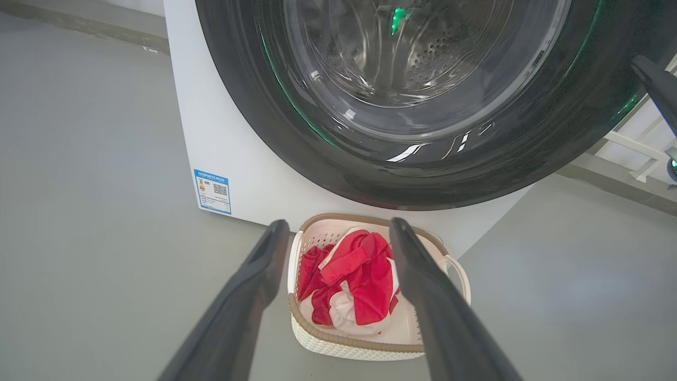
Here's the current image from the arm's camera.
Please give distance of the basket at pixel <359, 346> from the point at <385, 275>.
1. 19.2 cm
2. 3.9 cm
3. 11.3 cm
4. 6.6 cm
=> 3
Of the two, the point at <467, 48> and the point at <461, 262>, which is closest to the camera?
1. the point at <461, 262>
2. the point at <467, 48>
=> 2
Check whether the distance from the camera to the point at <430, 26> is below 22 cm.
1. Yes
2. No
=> 2
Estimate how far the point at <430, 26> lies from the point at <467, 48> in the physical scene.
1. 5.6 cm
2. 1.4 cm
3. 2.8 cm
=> 1
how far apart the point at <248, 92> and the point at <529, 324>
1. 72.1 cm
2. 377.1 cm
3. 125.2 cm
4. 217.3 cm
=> 1
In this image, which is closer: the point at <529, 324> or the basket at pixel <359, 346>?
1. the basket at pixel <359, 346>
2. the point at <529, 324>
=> 1
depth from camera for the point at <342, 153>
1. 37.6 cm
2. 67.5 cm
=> 1
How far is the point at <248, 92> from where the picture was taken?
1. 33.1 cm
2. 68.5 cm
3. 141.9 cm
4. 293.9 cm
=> 1
